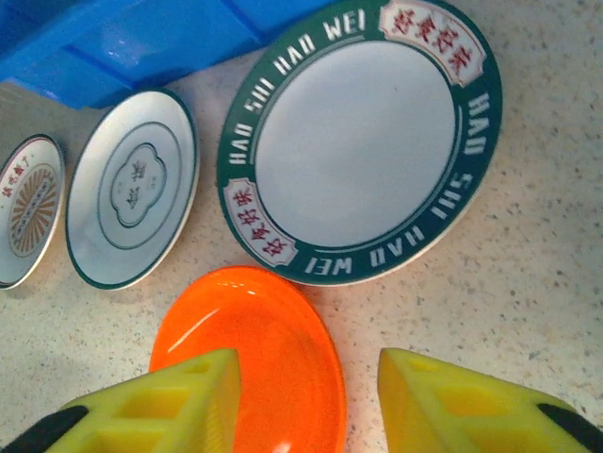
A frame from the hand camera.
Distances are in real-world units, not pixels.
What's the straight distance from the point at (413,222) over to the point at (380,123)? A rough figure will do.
7 cm
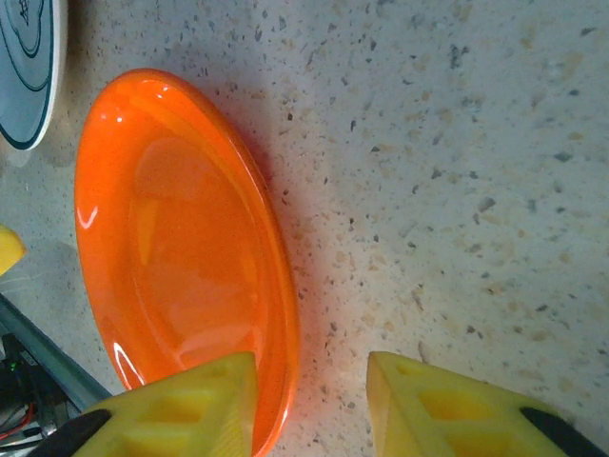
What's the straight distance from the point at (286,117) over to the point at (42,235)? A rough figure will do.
29 cm
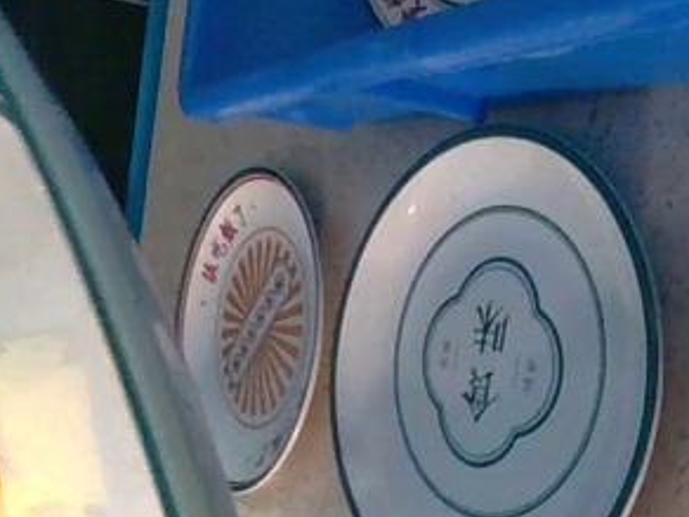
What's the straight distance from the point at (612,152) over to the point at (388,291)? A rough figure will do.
12 cm
